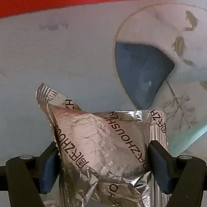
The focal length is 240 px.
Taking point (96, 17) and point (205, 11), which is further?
point (205, 11)

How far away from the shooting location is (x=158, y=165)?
0.378 feet

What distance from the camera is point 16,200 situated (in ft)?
0.228

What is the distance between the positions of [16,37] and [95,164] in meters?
0.197

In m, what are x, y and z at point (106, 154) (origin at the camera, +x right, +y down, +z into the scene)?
(0.002, 0.028, 0.130)

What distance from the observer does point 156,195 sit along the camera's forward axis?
12.8cm

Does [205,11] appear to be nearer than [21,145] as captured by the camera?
No

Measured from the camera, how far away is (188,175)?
0.086 m

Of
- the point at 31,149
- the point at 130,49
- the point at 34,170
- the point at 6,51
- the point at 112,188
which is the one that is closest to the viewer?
the point at 34,170

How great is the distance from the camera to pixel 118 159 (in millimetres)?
129

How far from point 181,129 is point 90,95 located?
9.4cm

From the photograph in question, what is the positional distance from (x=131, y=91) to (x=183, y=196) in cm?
17.5

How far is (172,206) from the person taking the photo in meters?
0.067

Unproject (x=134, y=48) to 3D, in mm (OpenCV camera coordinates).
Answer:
(36, -62, 274)

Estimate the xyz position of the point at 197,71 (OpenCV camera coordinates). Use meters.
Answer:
(0.110, -0.037, 0.270)

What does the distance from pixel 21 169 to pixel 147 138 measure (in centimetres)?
7.7

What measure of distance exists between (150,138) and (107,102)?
0.096m

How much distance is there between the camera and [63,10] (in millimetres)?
292

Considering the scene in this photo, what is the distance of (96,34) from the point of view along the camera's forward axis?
277 mm

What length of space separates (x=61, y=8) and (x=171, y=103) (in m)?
0.180

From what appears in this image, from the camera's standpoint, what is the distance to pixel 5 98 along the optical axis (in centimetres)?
21.8

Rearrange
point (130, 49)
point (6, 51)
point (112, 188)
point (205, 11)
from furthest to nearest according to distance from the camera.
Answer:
point (205, 11)
point (130, 49)
point (6, 51)
point (112, 188)

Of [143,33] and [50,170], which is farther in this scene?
[143,33]
